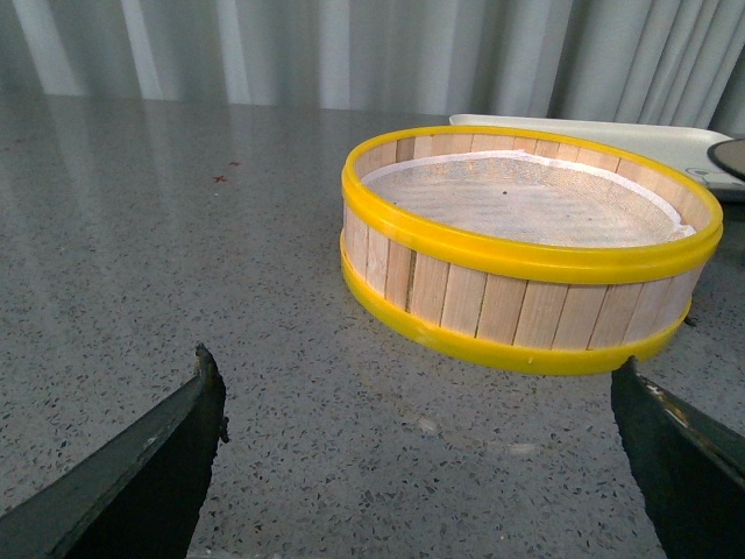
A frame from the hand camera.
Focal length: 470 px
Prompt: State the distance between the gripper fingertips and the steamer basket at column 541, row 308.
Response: Approx. 0.124 meters

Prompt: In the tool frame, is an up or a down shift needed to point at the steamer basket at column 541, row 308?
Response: Down

